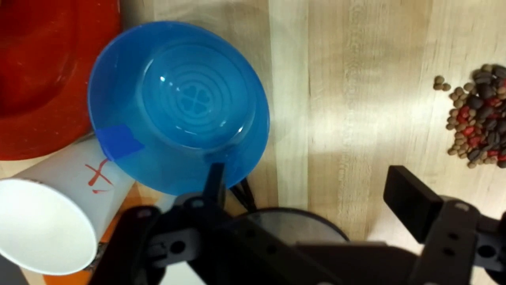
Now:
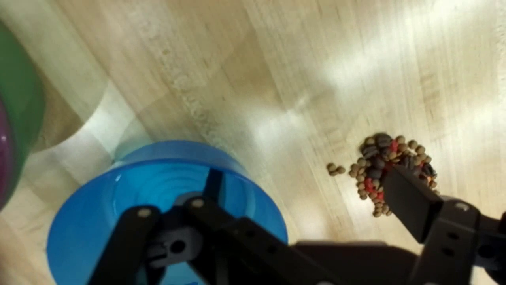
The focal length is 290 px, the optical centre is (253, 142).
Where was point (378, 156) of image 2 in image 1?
[488, 85]
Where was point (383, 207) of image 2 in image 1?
[462, 146]
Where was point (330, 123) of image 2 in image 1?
[462, 33]
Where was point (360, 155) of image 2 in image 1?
[470, 80]
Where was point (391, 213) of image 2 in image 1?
[464, 158]
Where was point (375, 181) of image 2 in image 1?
[472, 111]
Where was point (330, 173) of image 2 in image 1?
[435, 85]
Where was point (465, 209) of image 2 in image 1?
on the gripper
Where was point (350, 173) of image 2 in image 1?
[451, 95]
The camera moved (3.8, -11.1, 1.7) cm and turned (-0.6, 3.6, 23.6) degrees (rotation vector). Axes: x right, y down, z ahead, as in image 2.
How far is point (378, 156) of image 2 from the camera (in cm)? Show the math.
Match in image 1: (488, 85)
Lens distortion: small
Corrected for the turn = (488, 85) rotated by (0.6, -3.6, -23.6) degrees = (420, 2)
Shift in y = 2 - 156 = -154 px
Pixels from centre = 2 - 142 = -140 px
Depth = (focal length * move down - pixels from centre * move ahead) / shift = (290 * (-11.1) - (-140) * 1.7) / (-154) = (-3219 - (-238)) / (-154) = -2981 / (-154) = 19.4 cm
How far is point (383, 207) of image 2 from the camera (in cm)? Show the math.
Match in image 1: (462, 146)
Lens distortion: small
Corrected for the turn = (462, 146) rotated by (0.6, -3.6, -23.6) degrees = (421, 66)
Shift in y = 66 - 207 = -141 px
Pixels from centre = 66 - 142 = -76 px
Depth = (focal length * move down - pixels from centre * move ahead) / shift = (290 * (-11.1) - (-76) * 1.7) / (-141) = (-3219 - (-129.2)) / (-141) = -3089.8 / (-141) = 21.9 cm
